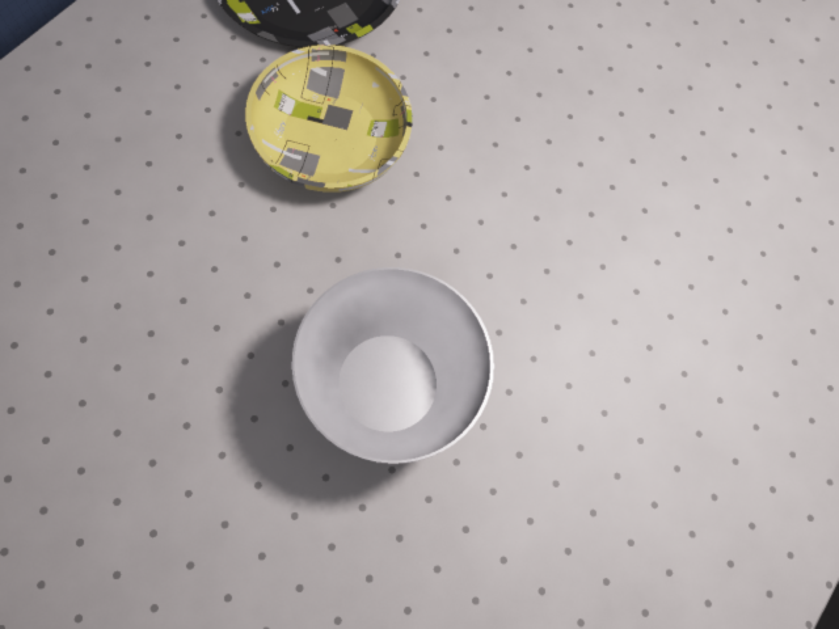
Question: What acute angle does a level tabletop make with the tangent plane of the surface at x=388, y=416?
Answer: 0°

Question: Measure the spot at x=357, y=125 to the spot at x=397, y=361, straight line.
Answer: 16.8 centimeters

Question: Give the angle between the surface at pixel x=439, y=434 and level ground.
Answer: 63°

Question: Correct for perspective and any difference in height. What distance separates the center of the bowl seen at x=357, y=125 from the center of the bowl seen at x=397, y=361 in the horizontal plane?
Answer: 17.7 centimeters

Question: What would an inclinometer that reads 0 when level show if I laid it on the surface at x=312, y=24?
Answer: 0°

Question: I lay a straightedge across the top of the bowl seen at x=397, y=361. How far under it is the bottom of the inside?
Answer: 5.3 centimeters

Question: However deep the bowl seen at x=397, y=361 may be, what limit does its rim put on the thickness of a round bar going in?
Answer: 10.7 centimeters

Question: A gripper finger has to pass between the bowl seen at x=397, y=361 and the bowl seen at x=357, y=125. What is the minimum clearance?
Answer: 7.2 centimeters

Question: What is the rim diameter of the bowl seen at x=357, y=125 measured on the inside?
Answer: 10.1 centimeters

